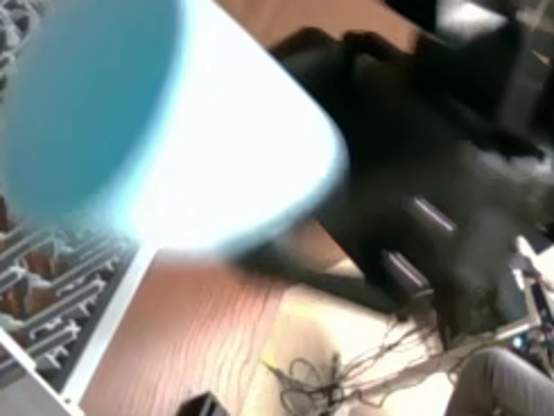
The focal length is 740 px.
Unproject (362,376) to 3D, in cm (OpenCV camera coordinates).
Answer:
(34.3, 69.0, 302.4)

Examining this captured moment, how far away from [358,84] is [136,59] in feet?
0.393

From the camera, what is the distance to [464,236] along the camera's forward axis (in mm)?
233

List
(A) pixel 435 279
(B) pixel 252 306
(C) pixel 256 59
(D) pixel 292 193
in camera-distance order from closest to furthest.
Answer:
1. (C) pixel 256 59
2. (D) pixel 292 193
3. (A) pixel 435 279
4. (B) pixel 252 306

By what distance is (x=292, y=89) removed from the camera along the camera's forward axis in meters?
0.211

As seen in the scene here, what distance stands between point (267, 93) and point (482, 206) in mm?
80

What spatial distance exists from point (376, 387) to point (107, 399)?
2491mm

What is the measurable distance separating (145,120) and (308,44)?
134 millimetres

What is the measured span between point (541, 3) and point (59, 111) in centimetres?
15.3

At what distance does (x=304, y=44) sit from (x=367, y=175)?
68 mm

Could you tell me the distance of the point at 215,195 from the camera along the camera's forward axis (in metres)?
0.189

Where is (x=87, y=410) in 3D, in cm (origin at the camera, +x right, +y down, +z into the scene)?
(-15.2, 16.2, 56.7)

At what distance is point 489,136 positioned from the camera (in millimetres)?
260

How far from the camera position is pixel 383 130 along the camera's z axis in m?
0.262

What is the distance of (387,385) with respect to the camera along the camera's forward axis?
116.13 inches

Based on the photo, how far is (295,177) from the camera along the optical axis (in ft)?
0.703

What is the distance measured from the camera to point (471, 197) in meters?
0.232

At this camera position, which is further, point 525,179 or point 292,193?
point 525,179

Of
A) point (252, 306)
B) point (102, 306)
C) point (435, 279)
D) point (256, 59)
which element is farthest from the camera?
point (252, 306)

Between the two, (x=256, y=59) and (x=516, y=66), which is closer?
(x=256, y=59)

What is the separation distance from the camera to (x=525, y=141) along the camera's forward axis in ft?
0.900

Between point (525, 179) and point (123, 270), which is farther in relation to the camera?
point (123, 270)

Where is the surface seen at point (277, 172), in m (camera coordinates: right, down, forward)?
(-0.001, -0.009, 0.205)
